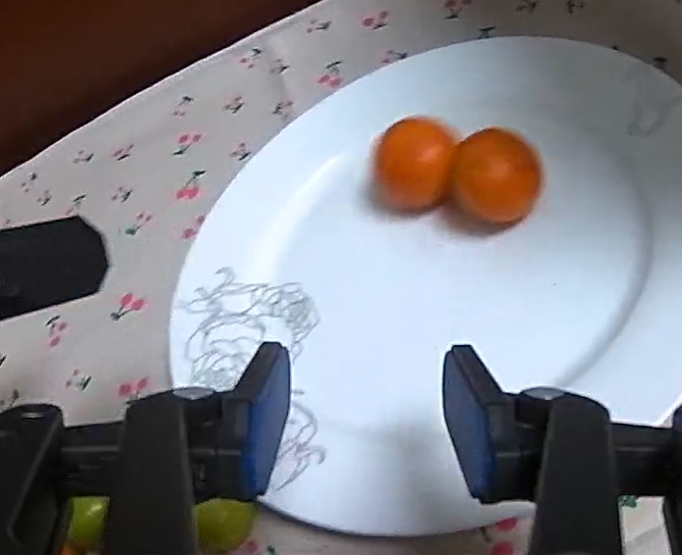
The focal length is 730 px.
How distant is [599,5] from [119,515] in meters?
0.281

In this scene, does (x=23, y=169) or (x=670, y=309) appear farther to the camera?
(x=23, y=169)

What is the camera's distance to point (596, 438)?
0.282 feet

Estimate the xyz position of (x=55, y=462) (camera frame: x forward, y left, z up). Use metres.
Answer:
(0.087, 0.036, -0.024)

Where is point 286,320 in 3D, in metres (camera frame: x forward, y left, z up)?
(0.263, 0.020, -0.015)

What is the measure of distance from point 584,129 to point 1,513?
23.6 cm

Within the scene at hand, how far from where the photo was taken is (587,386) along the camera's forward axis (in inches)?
7.62

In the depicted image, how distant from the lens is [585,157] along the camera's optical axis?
0.245 m

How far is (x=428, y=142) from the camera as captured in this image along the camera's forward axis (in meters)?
0.255

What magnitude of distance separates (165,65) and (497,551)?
342 mm

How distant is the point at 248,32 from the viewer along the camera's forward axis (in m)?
0.410

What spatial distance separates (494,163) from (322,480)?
11.7cm

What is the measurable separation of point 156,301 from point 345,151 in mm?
103

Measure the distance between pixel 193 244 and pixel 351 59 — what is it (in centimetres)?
13.0

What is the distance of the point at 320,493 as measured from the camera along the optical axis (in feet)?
0.670

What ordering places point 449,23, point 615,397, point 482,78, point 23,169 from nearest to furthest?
1. point 615,397
2. point 482,78
3. point 449,23
4. point 23,169

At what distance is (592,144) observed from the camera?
246 millimetres

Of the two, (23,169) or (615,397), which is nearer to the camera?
(615,397)

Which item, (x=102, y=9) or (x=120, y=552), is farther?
(x=102, y=9)

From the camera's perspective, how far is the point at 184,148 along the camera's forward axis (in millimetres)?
367

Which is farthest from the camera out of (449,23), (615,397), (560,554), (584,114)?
(449,23)

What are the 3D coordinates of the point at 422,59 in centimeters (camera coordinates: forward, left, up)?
(30.7, -3.6, 9.5)

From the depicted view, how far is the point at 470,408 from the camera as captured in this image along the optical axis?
11.5cm
